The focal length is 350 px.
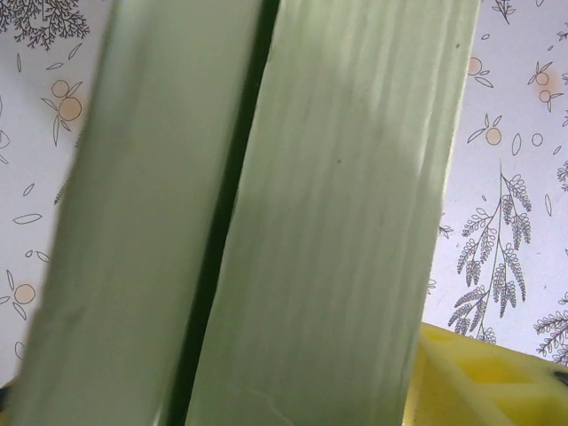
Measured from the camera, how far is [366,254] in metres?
0.061

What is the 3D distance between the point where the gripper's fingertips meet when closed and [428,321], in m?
0.099

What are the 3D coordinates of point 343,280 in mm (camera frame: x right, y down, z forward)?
(10, 12, 61)

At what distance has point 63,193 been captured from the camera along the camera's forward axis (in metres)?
0.163

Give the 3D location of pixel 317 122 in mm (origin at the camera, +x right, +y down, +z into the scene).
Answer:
(5, -16, 61)

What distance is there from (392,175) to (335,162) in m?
0.010

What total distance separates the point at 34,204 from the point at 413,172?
17.4 centimetres

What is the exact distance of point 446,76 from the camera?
2.51 inches

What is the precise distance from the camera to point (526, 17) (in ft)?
0.580

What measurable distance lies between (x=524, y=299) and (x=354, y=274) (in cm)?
15.3

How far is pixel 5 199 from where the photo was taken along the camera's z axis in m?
0.161

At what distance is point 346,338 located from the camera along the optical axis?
0.061 meters

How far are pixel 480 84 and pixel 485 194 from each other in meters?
0.056

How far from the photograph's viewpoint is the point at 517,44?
17.6 centimetres

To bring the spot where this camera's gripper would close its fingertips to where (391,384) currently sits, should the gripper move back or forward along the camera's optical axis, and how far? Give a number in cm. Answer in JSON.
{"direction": "back", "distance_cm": 3.2}

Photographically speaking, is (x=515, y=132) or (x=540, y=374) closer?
(x=540, y=374)

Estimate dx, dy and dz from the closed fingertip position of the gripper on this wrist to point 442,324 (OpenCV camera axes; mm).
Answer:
(73, 19, 72)

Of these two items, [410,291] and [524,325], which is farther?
[524,325]

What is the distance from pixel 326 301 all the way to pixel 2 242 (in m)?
0.172

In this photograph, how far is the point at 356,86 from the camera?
2.41 inches

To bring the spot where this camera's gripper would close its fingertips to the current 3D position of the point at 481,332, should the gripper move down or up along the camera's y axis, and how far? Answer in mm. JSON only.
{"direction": "down", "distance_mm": 23}

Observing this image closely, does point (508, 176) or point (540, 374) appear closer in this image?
point (540, 374)

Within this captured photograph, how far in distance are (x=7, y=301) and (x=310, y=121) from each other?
175 millimetres

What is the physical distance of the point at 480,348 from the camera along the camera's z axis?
0.237 feet

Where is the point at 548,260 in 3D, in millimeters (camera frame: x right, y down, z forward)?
(129, 23, 170)
